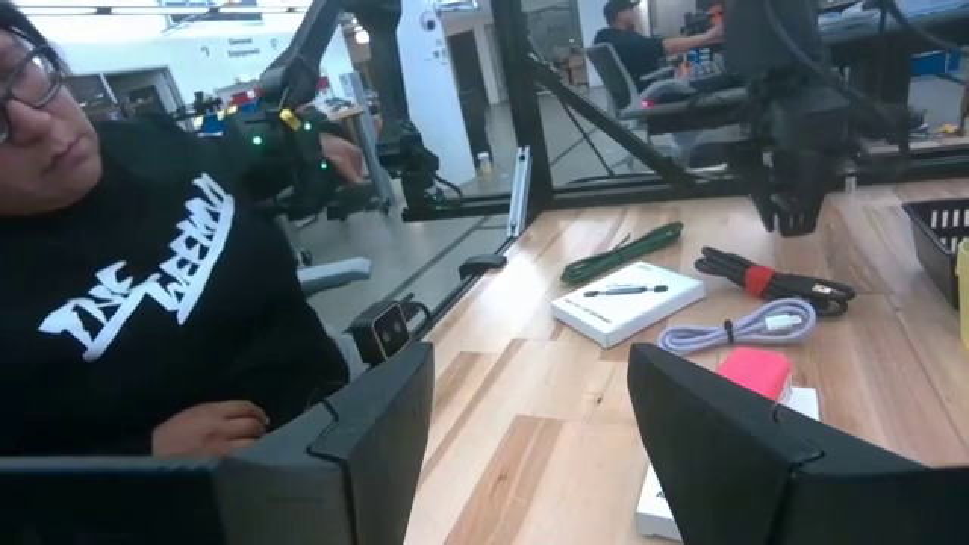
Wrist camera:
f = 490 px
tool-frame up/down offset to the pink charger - 9.1 cm down.
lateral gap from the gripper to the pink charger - 14.2 cm right.
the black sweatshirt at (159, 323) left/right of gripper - Left.
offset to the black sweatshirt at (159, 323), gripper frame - 28.5 cm left, 12.6 cm down, 27.3 cm forward.
